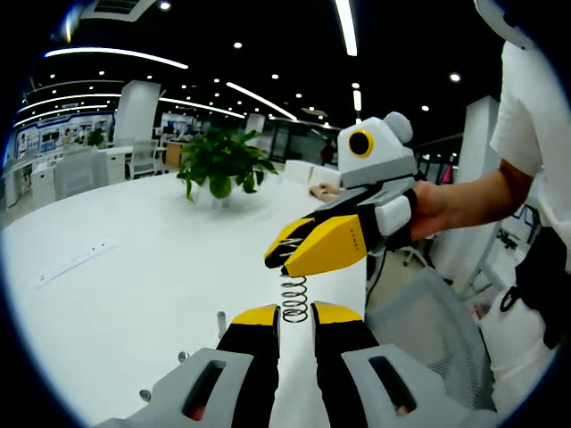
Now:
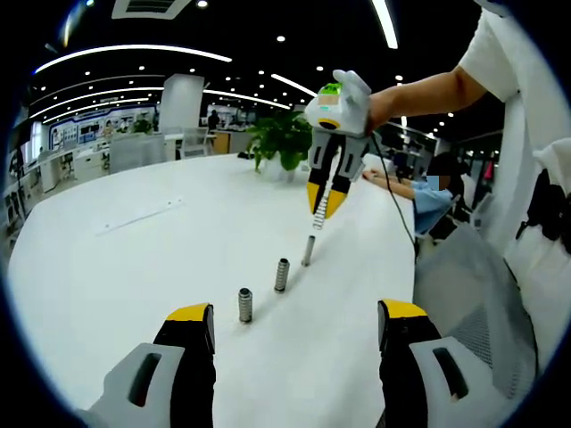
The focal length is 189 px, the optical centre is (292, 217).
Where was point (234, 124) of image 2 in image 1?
[188, 134]
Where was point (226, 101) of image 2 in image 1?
[182, 109]
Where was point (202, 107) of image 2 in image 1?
[157, 116]
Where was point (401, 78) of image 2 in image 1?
[357, 85]
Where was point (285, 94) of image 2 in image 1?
[239, 102]
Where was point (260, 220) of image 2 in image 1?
[179, 272]
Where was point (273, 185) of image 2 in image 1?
[206, 214]
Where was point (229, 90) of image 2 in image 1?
[185, 98]
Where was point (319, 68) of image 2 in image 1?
[275, 76]
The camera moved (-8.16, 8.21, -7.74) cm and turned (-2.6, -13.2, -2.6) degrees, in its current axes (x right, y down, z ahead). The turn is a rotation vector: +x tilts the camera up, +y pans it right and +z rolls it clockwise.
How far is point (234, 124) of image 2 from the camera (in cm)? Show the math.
Same point in image 1: (188, 134)
Lens distortion: too large to triangulate
Depth by eye ≈ 549.5 cm
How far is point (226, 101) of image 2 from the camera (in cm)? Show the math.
Same point in image 1: (182, 109)
Lens distortion: too large to triangulate
Depth by eye ≈ 514.3 cm
